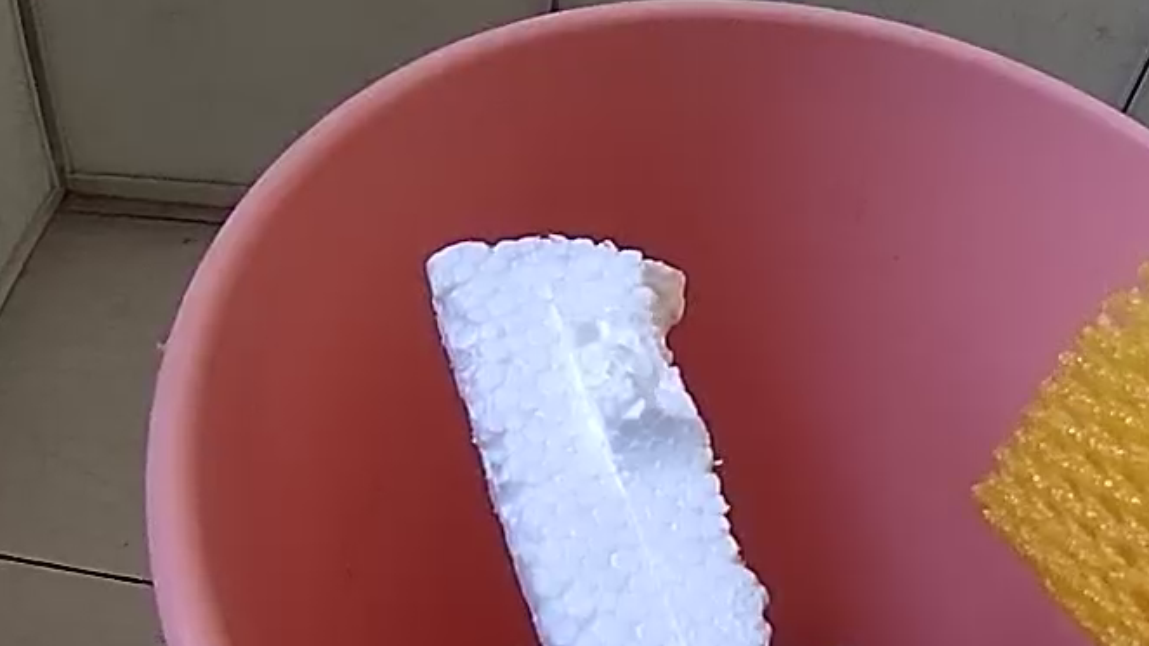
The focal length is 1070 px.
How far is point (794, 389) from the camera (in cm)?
28.6
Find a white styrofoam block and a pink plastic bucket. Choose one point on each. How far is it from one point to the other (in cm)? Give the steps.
White styrofoam block: at (587, 428), depth ≈ 13.3 cm
Pink plastic bucket: at (894, 216), depth ≈ 25.1 cm
Offset across the image ≈ 7.9 cm
Depth offset = 25.1 − 13.3 = 11.8 cm
Distance = √(offset across the image² + depth offset²) = √(7.9² + 11.8²) = 14.2 cm
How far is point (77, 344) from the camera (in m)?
0.685
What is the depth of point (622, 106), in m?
0.219
